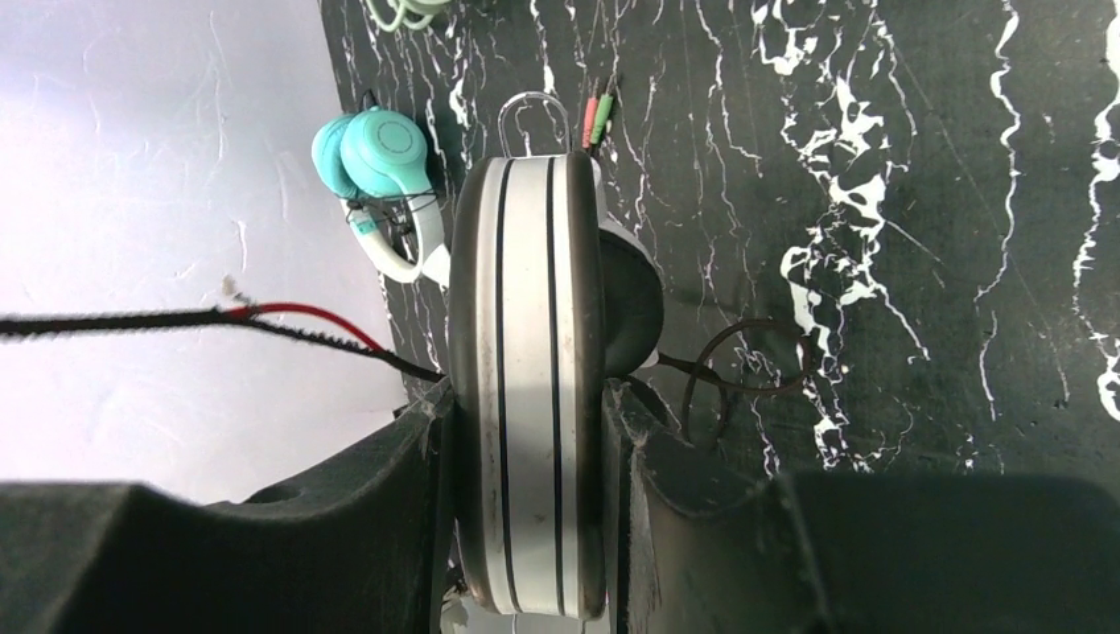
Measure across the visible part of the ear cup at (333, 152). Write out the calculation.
Real span ~ 7.6 cm
Endpoints: (331, 122), (338, 195)
Span in the image = sqrt((338 - 331)**2 + (195 - 122)**2) = 73 px
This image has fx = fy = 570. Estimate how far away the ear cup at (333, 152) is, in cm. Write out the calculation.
Distance = focal length * real span / span in the image = 570 * 7.6 / 73 = 59.3 cm
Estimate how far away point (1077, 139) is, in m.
0.227
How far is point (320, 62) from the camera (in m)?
0.715
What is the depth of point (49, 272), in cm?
56.2
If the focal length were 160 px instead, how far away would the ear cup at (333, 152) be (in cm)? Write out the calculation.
Distance = focal length * real span / span in the image = 160 * 7.6 / 73 = 16.7 cm
